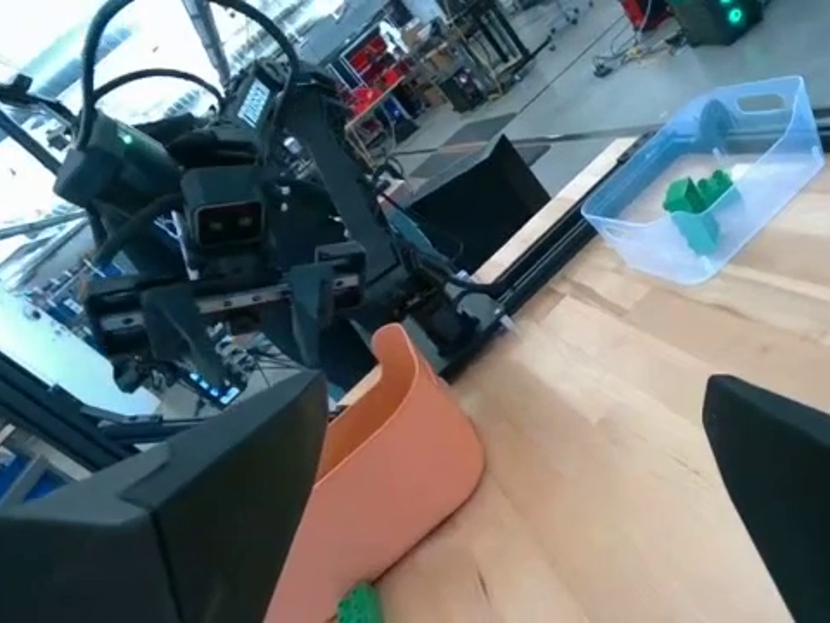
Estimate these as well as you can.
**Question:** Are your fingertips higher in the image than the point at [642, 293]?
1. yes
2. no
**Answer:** 2

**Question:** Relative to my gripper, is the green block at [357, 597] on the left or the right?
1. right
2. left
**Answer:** 2

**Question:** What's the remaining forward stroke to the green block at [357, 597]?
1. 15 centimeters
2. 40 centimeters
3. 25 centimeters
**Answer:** 3

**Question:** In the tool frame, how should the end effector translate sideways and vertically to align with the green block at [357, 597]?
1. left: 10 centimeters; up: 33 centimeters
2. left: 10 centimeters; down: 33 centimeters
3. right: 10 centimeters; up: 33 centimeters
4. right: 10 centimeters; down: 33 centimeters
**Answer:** 2

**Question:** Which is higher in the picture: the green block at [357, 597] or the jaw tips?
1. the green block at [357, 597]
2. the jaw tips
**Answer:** 2

